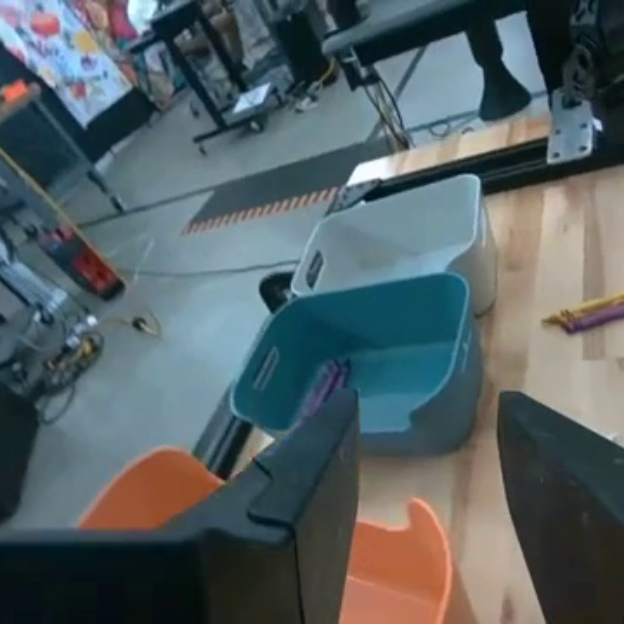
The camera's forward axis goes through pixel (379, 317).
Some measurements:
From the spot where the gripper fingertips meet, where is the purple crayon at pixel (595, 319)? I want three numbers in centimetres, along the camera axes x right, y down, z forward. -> [17.1, -1.7, 35.9]
